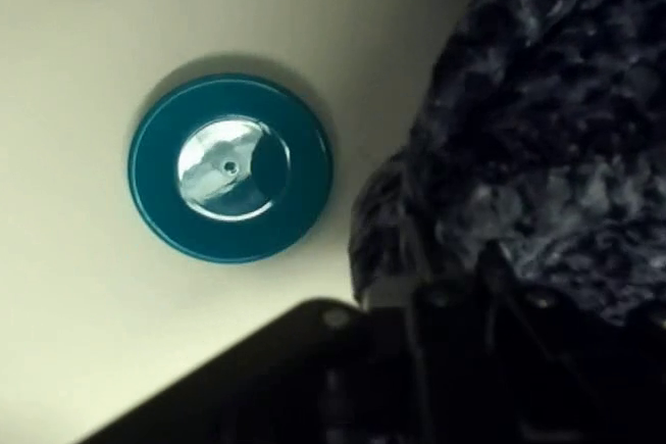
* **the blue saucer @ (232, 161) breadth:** 10.0 cm
